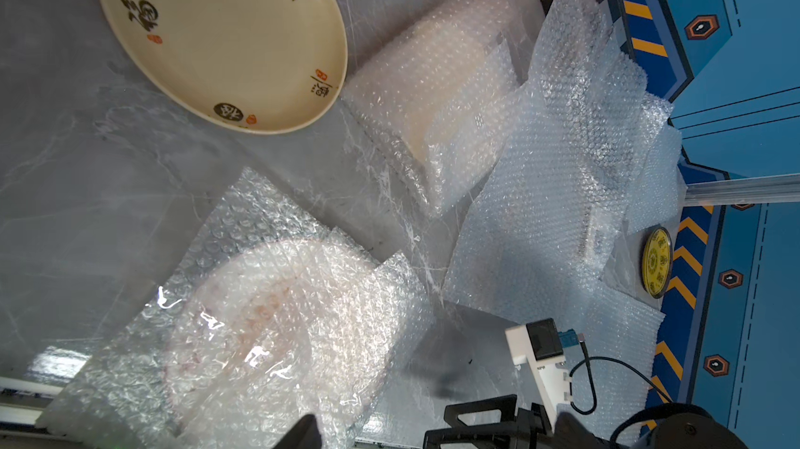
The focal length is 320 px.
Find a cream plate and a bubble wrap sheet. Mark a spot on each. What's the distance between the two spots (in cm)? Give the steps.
Cream plate: pixel (236, 40), depth ≈ 23.6 cm
Bubble wrap sheet: pixel (274, 329), depth ≈ 23.9 cm
Gap across the image ≈ 20.5 cm
Depth gap = 23.9 - 23.6 = 0.3 cm
Straight-line distance = sqrt(gap across the image^2 + depth gap^2) = sqrt(20.5^2 + 0.3^2) = 20.5 cm
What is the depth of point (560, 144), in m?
0.476
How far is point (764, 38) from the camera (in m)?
0.510
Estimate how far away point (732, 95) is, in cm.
60.7
